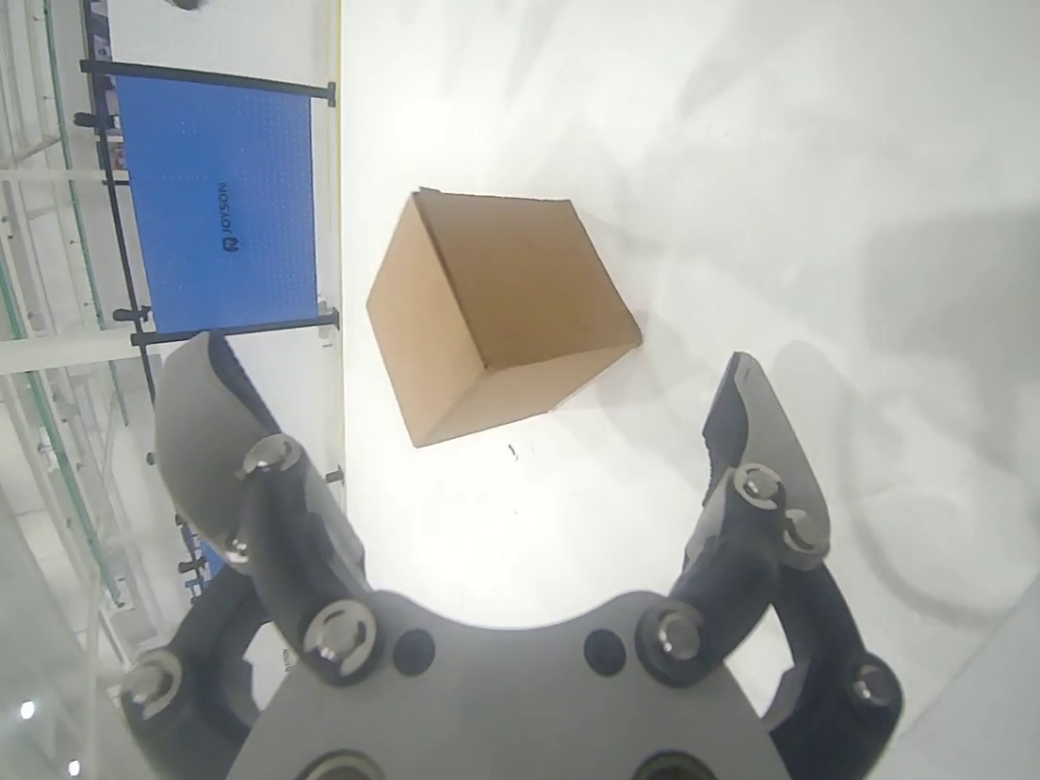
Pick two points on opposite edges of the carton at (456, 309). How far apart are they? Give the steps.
Actual span ~ 11.0 cm
Edges: (375, 338), (601, 260)
Span in pixels = sqrt((601 - 375)**2 + (338 - 260)**2) = 239 px
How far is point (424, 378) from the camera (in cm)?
18.1
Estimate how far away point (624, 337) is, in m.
0.185
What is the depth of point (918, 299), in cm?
11.4
